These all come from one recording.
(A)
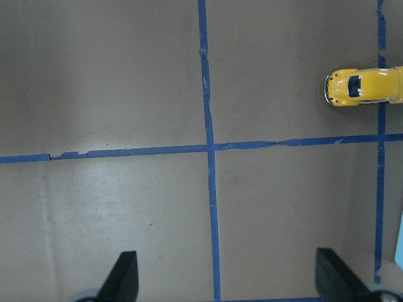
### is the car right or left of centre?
Right.

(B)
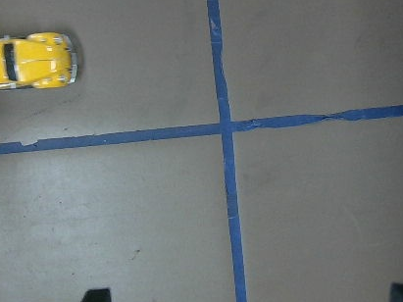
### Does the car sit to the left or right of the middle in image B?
Left.

